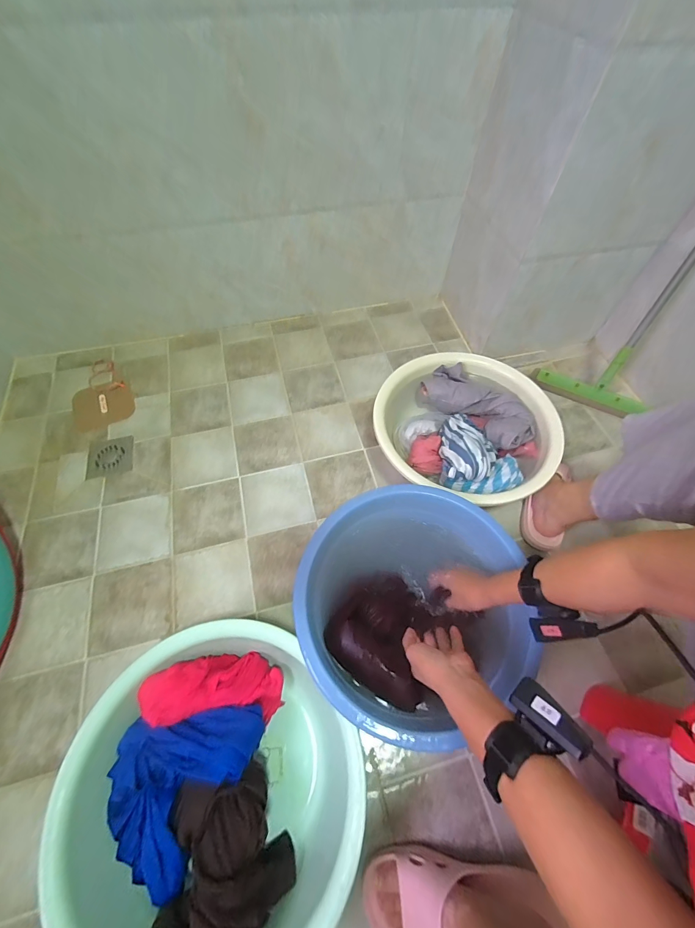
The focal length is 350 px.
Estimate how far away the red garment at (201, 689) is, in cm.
53.9
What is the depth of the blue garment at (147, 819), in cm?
49.3
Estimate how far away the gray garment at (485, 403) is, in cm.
79.6
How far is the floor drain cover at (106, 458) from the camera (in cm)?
84.3
